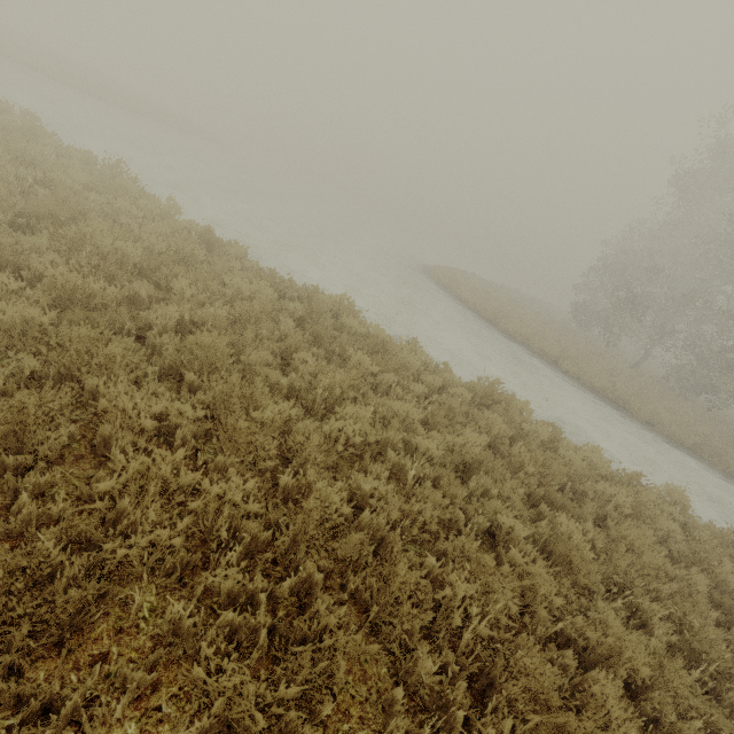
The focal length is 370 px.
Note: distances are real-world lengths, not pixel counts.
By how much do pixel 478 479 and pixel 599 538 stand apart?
6.77ft

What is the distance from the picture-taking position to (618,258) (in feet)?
89.4

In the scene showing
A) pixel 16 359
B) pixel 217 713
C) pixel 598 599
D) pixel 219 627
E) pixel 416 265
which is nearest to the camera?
pixel 217 713

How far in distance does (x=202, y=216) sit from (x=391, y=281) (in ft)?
28.0

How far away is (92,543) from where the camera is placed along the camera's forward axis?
2.75 meters

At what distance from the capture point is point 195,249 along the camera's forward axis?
7566 mm

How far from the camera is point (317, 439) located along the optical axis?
4.28 meters

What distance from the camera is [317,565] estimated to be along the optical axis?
3.35m

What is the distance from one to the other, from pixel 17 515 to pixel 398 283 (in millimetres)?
16582

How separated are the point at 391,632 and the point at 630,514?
5.83 metres

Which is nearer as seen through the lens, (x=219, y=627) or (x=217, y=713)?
(x=217, y=713)

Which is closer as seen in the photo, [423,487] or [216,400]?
[216,400]

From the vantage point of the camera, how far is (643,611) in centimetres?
459

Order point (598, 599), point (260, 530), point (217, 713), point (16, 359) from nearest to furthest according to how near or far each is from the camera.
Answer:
point (217, 713) → point (260, 530) → point (16, 359) → point (598, 599)

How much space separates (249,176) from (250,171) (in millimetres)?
3574

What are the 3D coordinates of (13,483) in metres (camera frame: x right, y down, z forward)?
(-2.72, 0.90, 2.82)

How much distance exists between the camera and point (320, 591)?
11.0ft

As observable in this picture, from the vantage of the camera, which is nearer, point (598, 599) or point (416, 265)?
point (598, 599)

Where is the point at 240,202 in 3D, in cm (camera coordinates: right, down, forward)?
(-645, -837, 1867)

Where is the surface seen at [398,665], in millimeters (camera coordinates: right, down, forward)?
(257, 2437, 2994)

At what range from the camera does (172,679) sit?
2.42m

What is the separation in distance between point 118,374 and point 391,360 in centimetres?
493

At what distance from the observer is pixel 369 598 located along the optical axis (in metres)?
3.29
